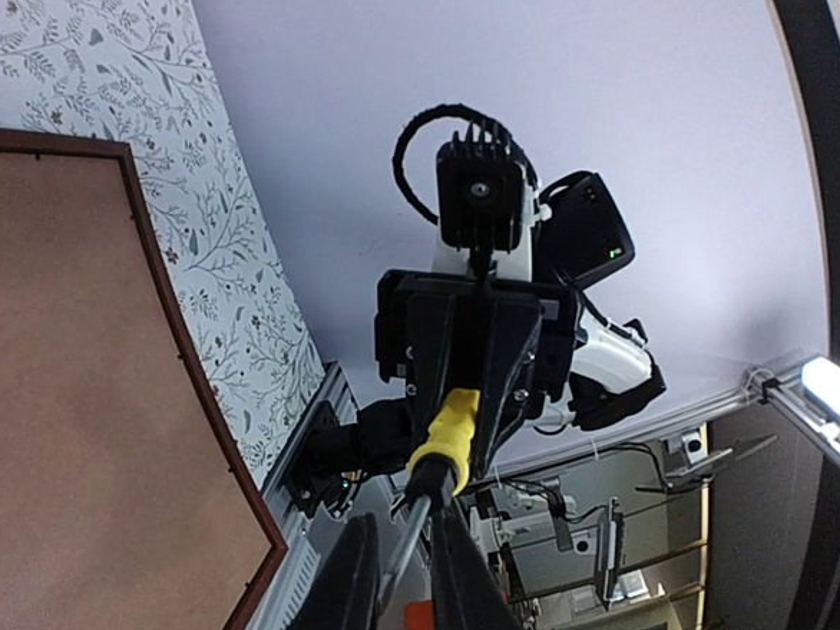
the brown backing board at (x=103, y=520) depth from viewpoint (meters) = 0.261
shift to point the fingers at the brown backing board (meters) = left by 0.203 and down by 0.166
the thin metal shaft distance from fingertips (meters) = 0.020
